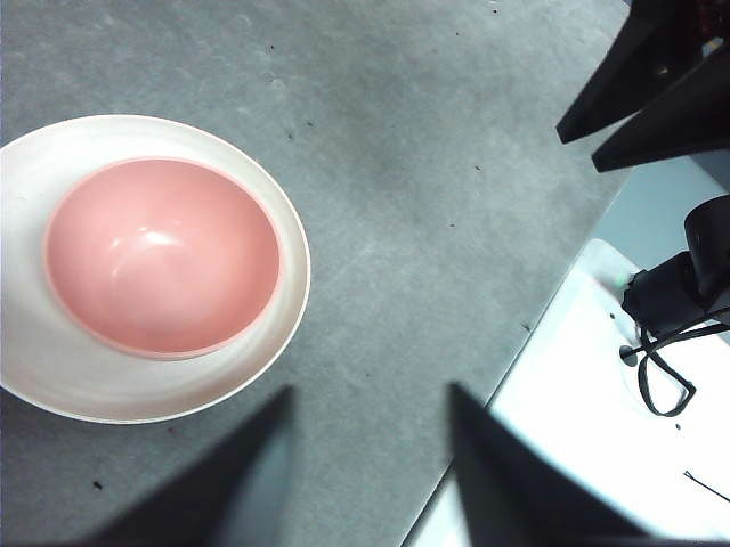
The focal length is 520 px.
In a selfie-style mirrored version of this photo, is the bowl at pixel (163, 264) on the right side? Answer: yes
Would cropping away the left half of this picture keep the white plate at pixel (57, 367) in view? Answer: no
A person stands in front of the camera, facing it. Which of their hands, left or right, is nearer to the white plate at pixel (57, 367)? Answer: right
